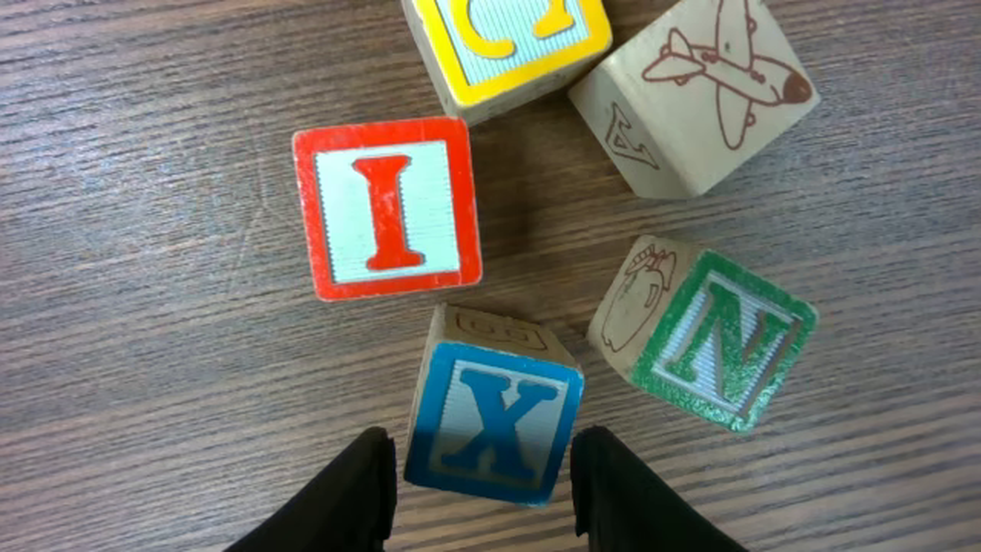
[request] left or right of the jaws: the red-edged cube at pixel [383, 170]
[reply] left
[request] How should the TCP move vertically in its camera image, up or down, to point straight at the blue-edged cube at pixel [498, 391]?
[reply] up
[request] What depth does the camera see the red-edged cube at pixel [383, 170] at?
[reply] about 0.085 m
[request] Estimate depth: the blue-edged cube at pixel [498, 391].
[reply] about 0.092 m
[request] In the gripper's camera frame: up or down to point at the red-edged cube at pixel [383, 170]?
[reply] up
